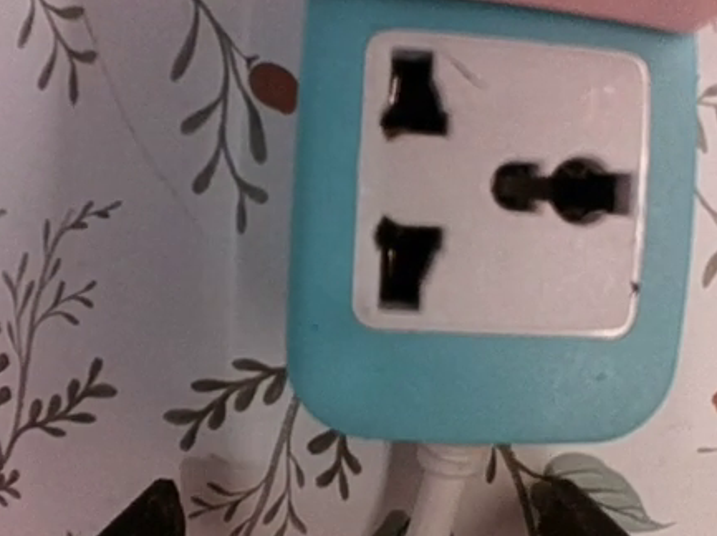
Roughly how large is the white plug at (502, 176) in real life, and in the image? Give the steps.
Physical size ≈ 3.3 cm
Edge pixels: (494, 333), (510, 41)
Apparent size = √((510 - 494)² + (333 - 41)²) = 292 px
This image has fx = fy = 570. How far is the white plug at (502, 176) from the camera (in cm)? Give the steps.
Distance from the camera = focal length · physical size / apparent size = 570 · 3.3 / 292 = 6.4 cm
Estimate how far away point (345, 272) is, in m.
0.06
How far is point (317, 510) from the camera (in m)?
0.10
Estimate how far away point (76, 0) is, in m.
0.09
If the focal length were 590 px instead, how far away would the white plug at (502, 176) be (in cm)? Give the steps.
Distance from the camera = focal length · physical size / apparent size = 590 · 3.3 / 292 = 6.7 cm
